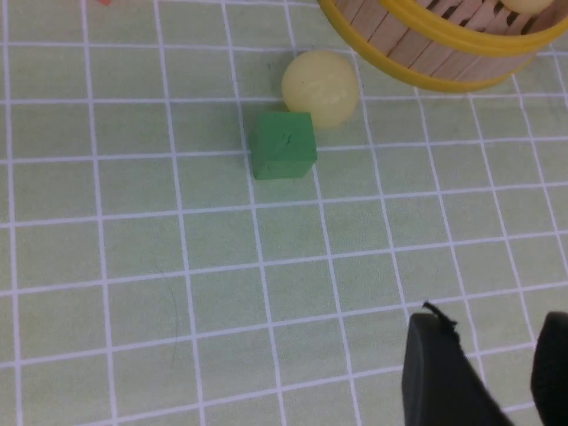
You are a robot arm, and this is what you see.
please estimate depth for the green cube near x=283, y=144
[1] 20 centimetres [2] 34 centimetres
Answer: 2
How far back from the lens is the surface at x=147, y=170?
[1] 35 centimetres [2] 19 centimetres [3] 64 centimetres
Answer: 1
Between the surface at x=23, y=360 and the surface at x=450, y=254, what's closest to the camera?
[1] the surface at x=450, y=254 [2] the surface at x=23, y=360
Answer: 2
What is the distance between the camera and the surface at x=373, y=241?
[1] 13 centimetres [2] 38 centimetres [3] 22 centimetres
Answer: 2
